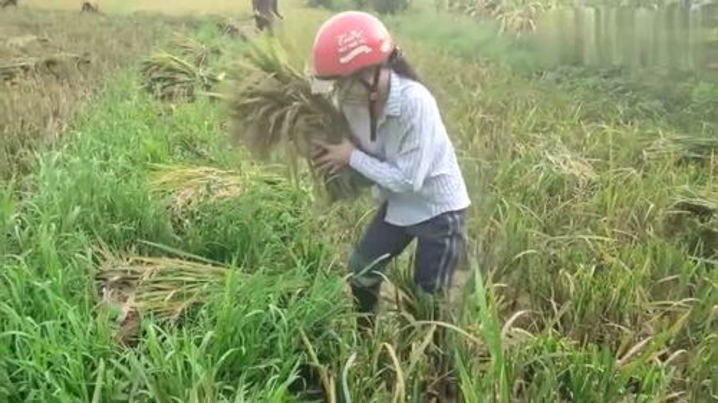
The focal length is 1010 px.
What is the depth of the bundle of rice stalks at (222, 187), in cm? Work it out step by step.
Opposite edges: (149, 181), (283, 181)
Actual span ≈ 36.7 cm
Apparent span = 283 − 149 = 134 px
Distance = focal length × actual span ÷ apparent span = 1010 × 36.7 ÷ 134 = 276.6 cm
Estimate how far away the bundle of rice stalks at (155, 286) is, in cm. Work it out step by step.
Opposite edges: (99, 269), (222, 280)
Actual span ≈ 27.6 cm
Apparent span = √((222 − 99)² + (280 − 269)²) = 123 px
Distance = focal length × actual span ÷ apparent span = 1010 × 27.6 ÷ 123 = 226.6 cm
